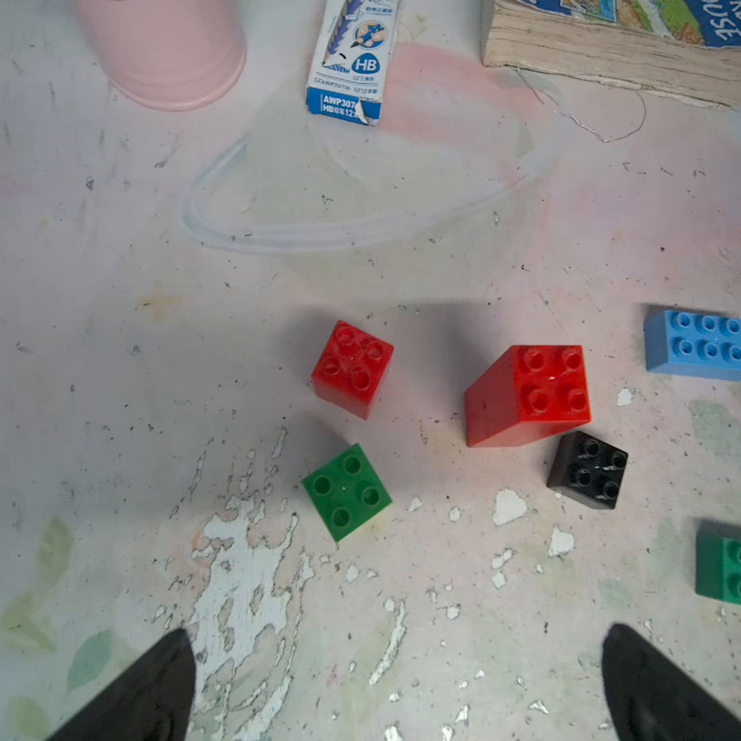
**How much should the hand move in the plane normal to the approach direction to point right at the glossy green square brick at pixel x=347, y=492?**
Left: 2.4 centimetres, down: 3.7 centimetres.

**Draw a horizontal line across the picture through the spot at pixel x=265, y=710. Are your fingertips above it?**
Yes.

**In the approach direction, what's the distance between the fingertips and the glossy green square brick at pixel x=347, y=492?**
9.1 centimetres.

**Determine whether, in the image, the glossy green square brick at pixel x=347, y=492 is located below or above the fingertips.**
Above.

